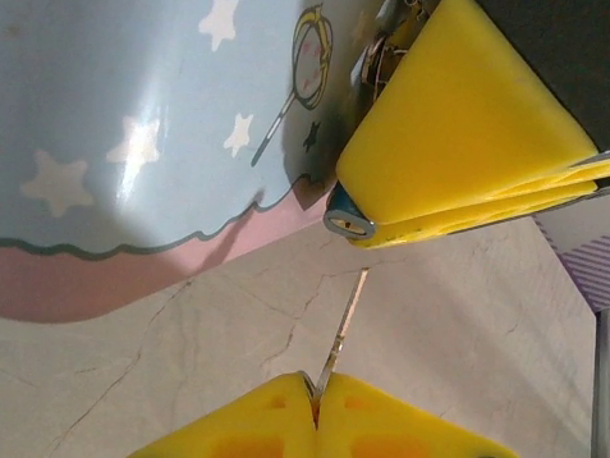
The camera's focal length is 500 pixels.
Input: Let me check the distance from the spot at pixel <363, 161> to the spot at pixel <3, 351>. (Unit: metres) Just the number.
Output: 0.120
Input: is the spot at pixel <3, 351> nearer to camera compared to the spot at pixel <540, 284>
True or false?
Output: True.
Input: How far off is the spot at pixel <540, 284> from the spot at pixel <201, 136>? (Unit: metres) Just the number.
Output: 0.504
Input: The spot at pixel <485, 46> or the spot at pixel <106, 83>, which one's closer?
Output: spot at pixel <106, 83>
Input: Which has more distance from the camera: the spot at pixel <363, 161> or the spot at pixel <201, 136>?
Output: spot at pixel <363, 161>
Input: Depth to the spot at pixel <481, 439>, please. (Unit: metres) Just the number.
Output: 0.069
